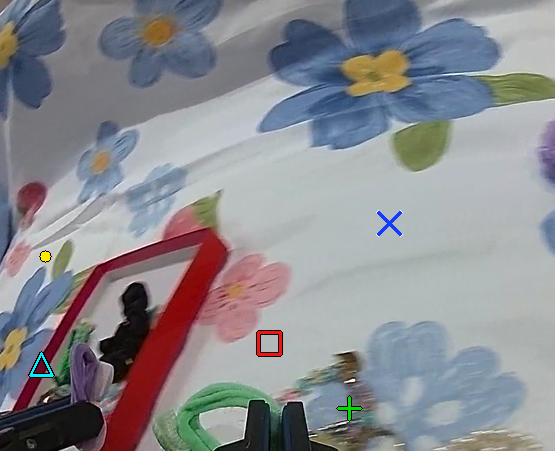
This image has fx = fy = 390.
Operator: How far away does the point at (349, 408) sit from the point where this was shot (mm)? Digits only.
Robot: 181
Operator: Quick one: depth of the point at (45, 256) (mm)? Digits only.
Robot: 580
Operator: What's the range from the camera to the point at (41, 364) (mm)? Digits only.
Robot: 359
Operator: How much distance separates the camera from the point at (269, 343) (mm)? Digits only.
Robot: 240
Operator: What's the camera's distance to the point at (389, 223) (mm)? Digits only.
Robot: 262
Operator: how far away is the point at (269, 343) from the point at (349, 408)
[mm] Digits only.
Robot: 75
